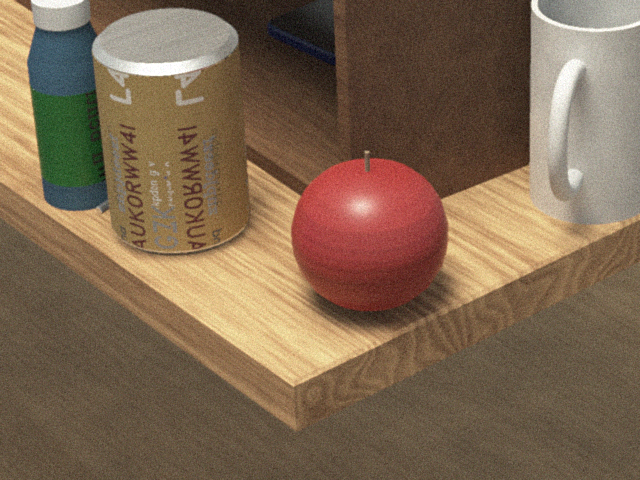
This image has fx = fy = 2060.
how far is the bottle at (x=66, y=105) from pixel (x=326, y=77) in real life
a. 0.099 metres
b. 0.196 metres
c. 0.139 metres
d. 0.071 metres
-> b. 0.196 metres
Calculate the distance from the mug at (x=585, y=109) to the can at (x=172, y=130).
a. 0.140 metres
b. 0.209 metres
-> b. 0.209 metres
Give an estimate of the distance between pixel (x=157, y=285) and pixel (x=114, y=158).
a. 0.069 metres
b. 0.118 metres
c. 0.023 metres
d. 0.040 metres
-> a. 0.069 metres
How far does pixel (x=515, y=86) sit from pixel (x=387, y=31)?
a. 0.068 metres
b. 0.101 metres
-> b. 0.101 metres
From where this photo was taken, how far away is the bottle at (x=66, y=105)?
a. 1.081 metres
b. 0.684 metres
c. 0.274 metres
d. 0.433 metres
-> a. 1.081 metres
Report the depth value at the can at (x=172, y=130).
a. 0.500 metres
b. 1.028 metres
-> b. 1.028 metres
Depth estimate for the mug at (x=585, y=109), please.
a. 1.882 metres
b. 1.045 metres
-> b. 1.045 metres
How much distance separates the camera from pixel (x=467, y=5)?
a. 2.019 metres
b. 1.062 metres
-> b. 1.062 metres
